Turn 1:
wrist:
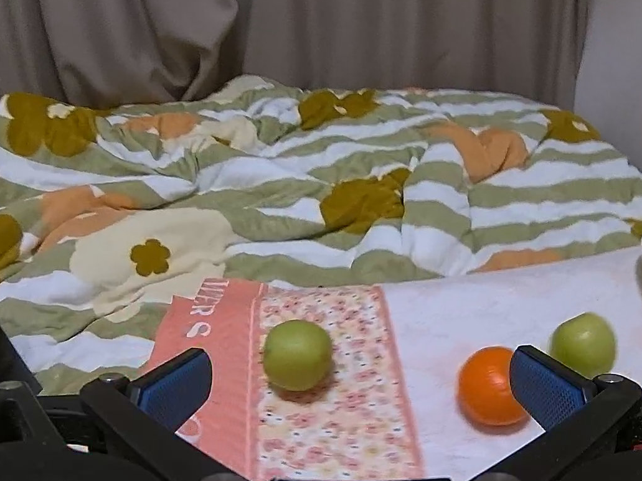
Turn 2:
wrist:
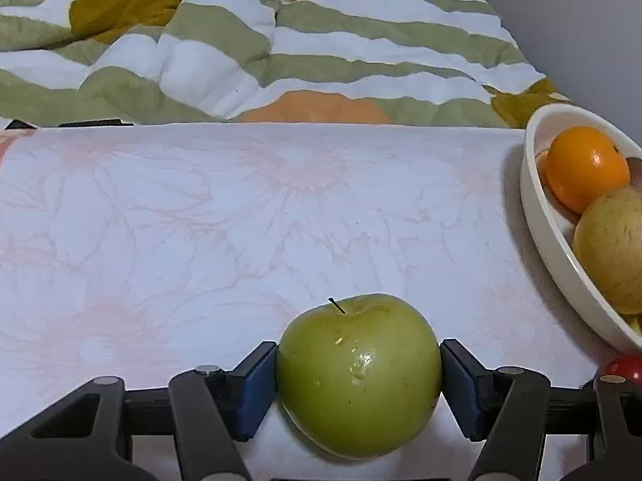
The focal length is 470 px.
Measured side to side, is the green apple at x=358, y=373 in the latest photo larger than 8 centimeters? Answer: Nope.
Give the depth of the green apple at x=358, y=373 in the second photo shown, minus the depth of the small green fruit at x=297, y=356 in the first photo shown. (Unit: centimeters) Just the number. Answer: -18.6
